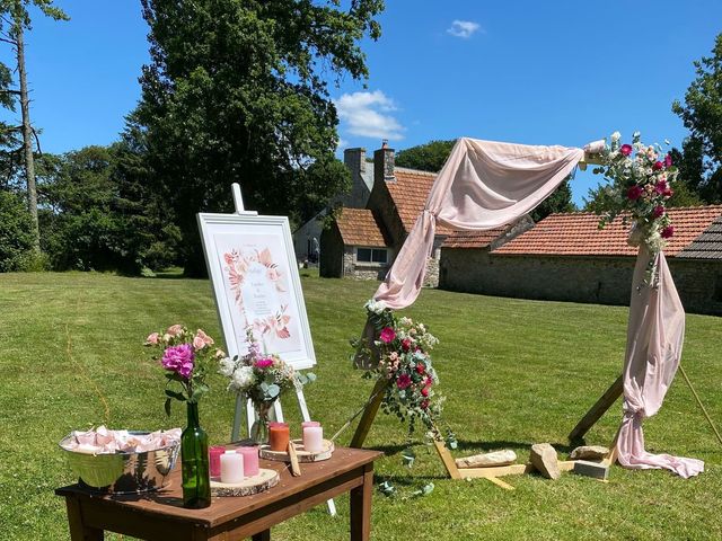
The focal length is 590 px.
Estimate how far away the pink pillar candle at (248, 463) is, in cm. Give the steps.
Edge pixels: (246, 446), (254, 475)
Actual size: about 14.0 cm
Apparent size = sqrt((254 - 246)^2 + (475 - 446)^2) = 30 px
Distance from the camera = focal length * actual size / apparent size = 590 * 14.0 / 30 = 275.3 cm
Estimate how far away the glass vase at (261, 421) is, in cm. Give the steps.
Edge pixels: (263, 402), (258, 445)
Actual size: about 24.3 cm
Apparent size = sqrt((263 - 258)^2 + (445 - 402)^2) = 43 px
Distance from the camera = focal length * actual size / apparent size = 590 * 24.3 / 43 = 333.4 cm
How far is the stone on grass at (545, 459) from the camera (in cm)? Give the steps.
Edge pixels: (546, 443), (546, 478)
Actual size: about 30.5 cm
Apparent size = 478 - 443 = 35 px
Distance from the camera = focal length * actual size / apparent size = 590 * 30.5 / 35 = 514.1 cm
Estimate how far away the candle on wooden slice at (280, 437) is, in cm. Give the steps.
Edge pixels: (279, 422), (279, 451)
Actual size: about 15.4 cm
Apparent size = 451 - 422 = 29 px
Distance from the camera = focal length * actual size / apparent size = 590 * 15.4 / 29 = 313.3 cm
